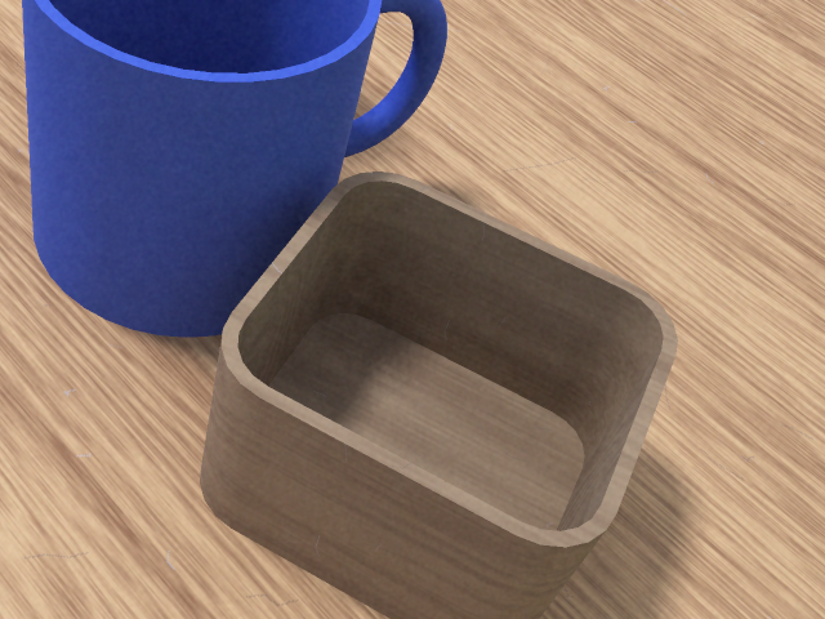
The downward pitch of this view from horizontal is 47 degrees.
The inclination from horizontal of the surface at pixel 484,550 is 90 degrees.
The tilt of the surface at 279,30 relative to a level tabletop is 90 degrees.
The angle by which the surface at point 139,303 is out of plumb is 0 degrees.
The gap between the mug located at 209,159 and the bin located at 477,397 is 0.7 centimeters.
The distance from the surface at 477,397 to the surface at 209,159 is 10.3 centimeters.
